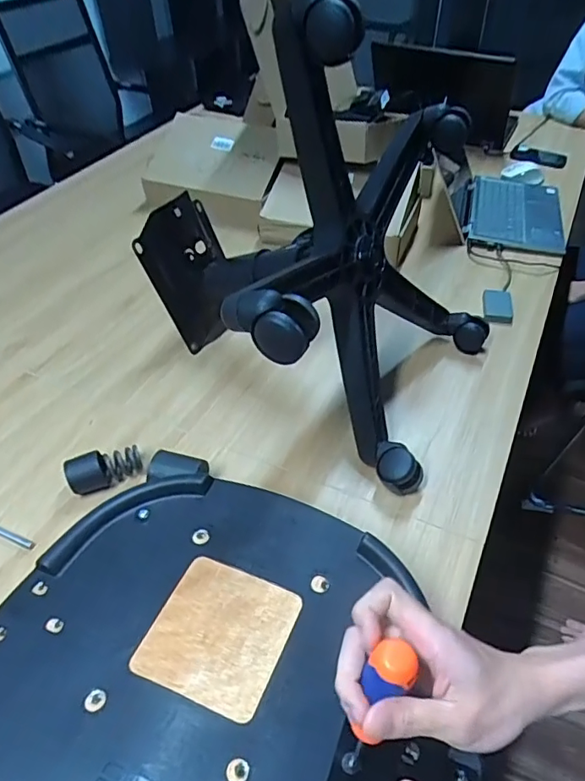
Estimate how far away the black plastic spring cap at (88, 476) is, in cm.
68.2
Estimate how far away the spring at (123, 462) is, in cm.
69.6
